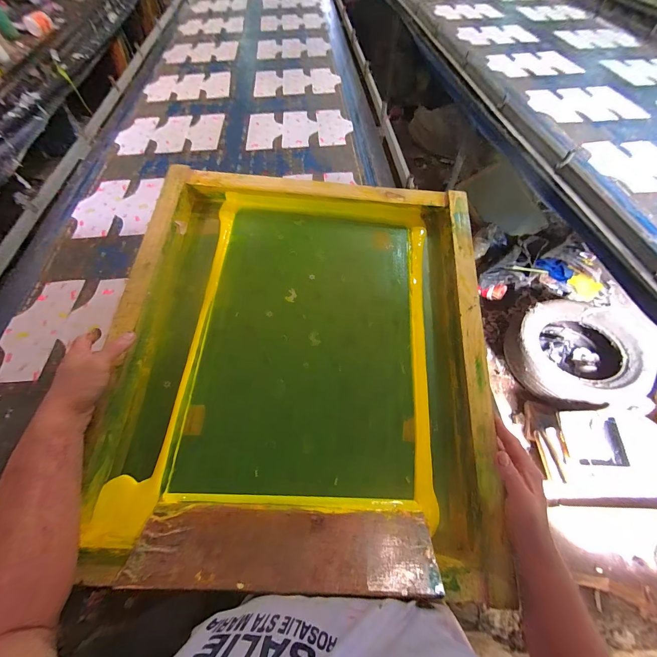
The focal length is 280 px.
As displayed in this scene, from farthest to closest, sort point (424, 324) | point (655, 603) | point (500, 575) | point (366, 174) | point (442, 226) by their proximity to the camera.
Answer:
1. point (655, 603)
2. point (366, 174)
3. point (442, 226)
4. point (424, 324)
5. point (500, 575)

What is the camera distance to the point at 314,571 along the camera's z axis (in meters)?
0.35

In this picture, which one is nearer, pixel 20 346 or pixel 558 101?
pixel 20 346

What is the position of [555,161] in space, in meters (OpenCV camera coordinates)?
(0.855, -0.629, 1.062)

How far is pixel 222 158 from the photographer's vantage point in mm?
1169

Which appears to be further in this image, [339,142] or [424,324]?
[339,142]

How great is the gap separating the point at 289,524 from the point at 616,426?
5.277 feet

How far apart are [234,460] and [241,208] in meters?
0.51

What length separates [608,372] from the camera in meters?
1.50

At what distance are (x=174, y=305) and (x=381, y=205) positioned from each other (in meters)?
0.47

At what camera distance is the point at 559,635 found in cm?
32.0

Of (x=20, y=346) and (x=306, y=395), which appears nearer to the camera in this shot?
(x=306, y=395)

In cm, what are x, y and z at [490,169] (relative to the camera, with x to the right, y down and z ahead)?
(119.0, -116.8, 207.4)

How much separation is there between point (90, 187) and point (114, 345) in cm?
107.8

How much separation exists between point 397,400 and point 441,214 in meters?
0.42

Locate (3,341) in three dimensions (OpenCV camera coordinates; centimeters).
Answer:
(-85.8, 3.4, 74.3)

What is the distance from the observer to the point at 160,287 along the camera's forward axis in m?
0.52

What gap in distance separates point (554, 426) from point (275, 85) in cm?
228.7

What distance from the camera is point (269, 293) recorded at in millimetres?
558

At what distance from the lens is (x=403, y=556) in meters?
0.37

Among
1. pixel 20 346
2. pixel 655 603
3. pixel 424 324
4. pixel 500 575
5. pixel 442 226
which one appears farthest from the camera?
pixel 655 603

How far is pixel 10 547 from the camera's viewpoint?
0.29 metres

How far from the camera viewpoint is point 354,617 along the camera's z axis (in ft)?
0.93
